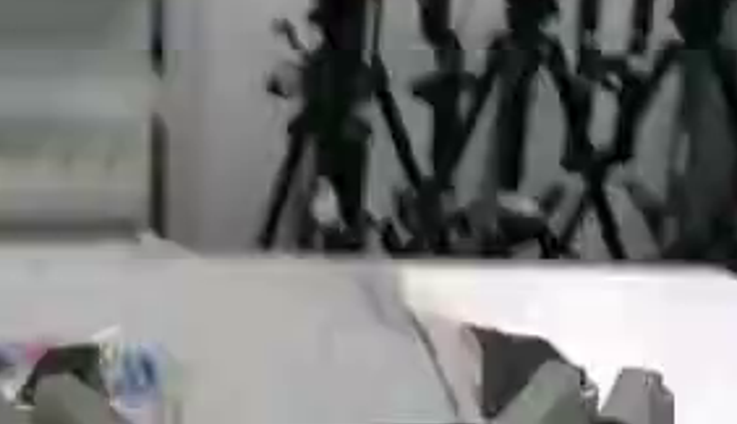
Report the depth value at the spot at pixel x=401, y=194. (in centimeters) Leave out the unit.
127.9
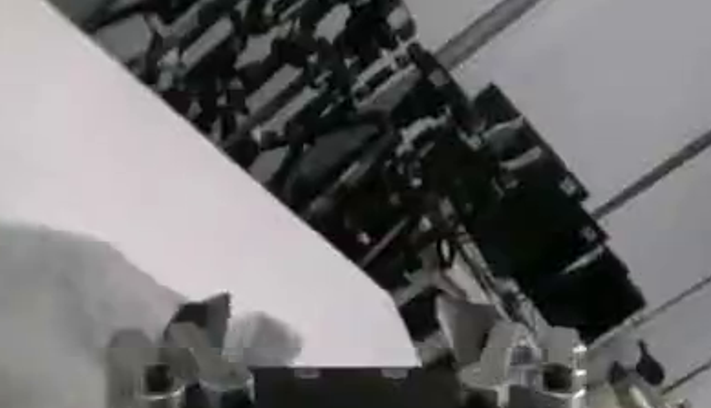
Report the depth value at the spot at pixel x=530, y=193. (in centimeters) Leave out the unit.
180.5
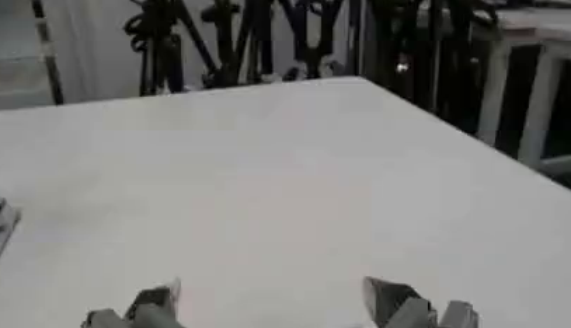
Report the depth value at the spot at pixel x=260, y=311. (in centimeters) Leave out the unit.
25.2
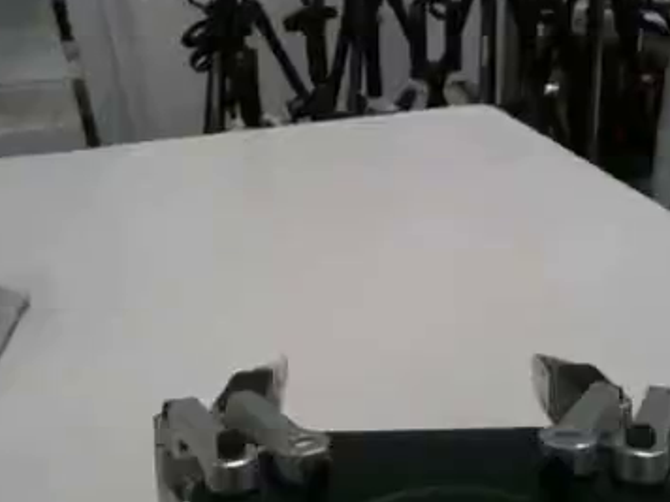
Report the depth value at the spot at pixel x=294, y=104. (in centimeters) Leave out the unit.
120.8
